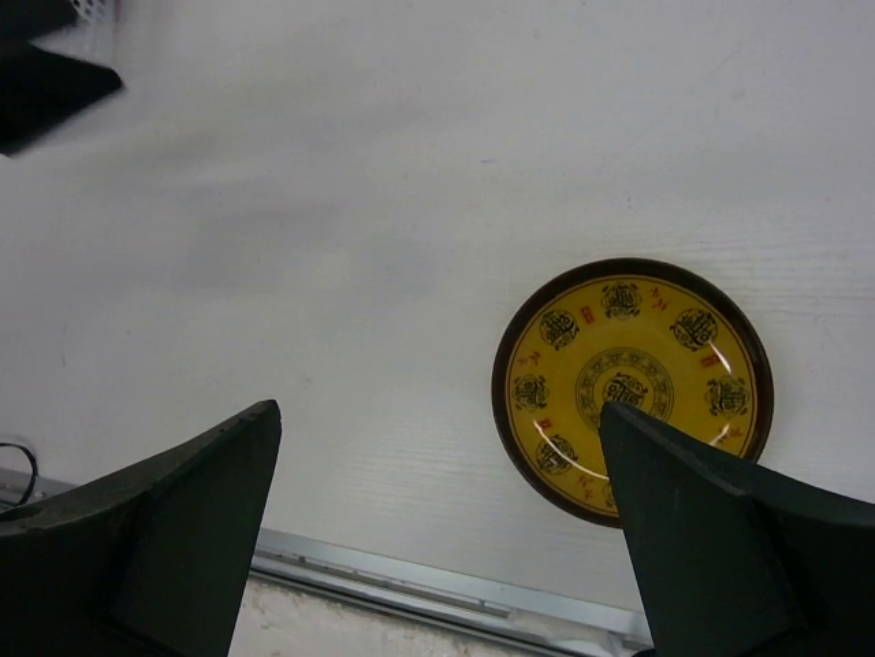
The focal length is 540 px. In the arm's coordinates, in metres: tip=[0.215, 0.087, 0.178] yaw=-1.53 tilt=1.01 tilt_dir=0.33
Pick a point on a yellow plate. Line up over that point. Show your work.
Yellow plate: at (643, 334)
Where the gripper would land: (571, 400)
Gap right in the picture ~ 0.043 m
Gap up in the picture ~ 0.038 m
Picture right, in the arm's axes = (cos(yaw), sin(yaw)) = (cos(-1.53), sin(-1.53)) = (0.041, -0.999)
Picture up, in the arm's axes = (-sin(yaw), cos(yaw)) = (0.999, 0.041)
Move = gap right * picture right + gap up * picture up = 0.043 * (0.041, -0.999) + 0.038 * (0.999, 0.041) = (0.040, -0.041) m
New position = tip + move = (0.215, 0.087) + (0.040, -0.041) = (0.255, 0.046) m
Length of the move = sqrt(0.040**2 + (-0.041)**2) = 0.057 m
Lined up already (within 0.02 m)? 0.057 >= 0.02, so no
